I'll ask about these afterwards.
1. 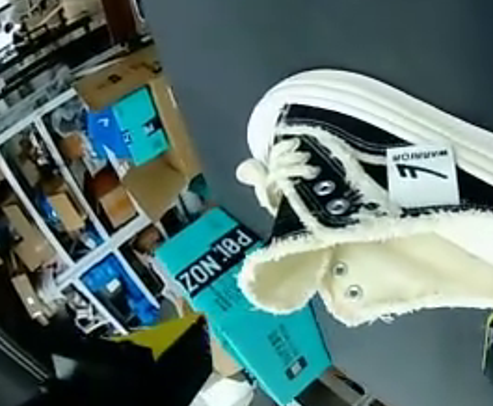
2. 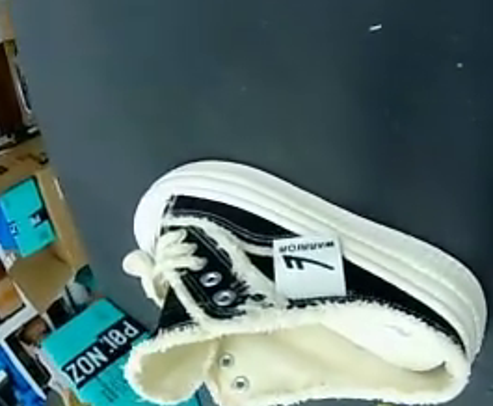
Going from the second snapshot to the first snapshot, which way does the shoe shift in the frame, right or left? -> right
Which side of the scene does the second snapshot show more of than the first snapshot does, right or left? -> right
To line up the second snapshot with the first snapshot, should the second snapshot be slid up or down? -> up
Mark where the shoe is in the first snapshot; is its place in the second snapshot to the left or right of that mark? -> left
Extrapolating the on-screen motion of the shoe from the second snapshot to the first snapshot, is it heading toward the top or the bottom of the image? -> the top
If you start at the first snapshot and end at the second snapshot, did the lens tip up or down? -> up
